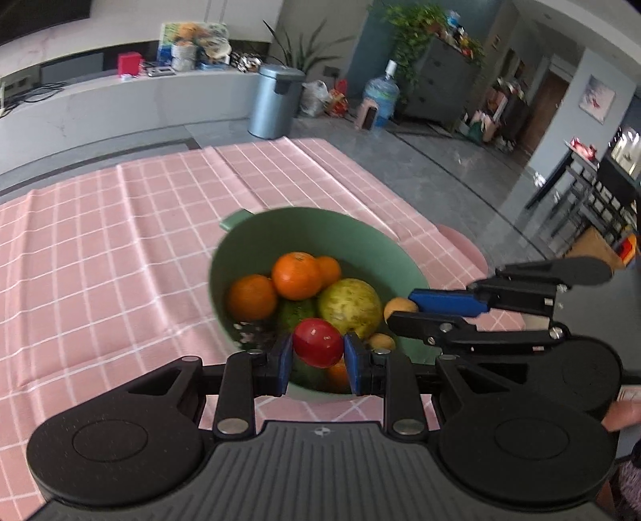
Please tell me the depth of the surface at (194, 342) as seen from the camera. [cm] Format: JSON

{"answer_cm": 24.8}

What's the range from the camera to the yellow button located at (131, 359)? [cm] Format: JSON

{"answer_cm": null}

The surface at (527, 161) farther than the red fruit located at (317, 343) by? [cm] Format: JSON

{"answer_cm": 366.0}

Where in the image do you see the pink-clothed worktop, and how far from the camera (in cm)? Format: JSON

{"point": [100, 249], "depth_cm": 28.4}

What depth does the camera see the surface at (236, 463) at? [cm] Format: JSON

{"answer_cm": 4.8}

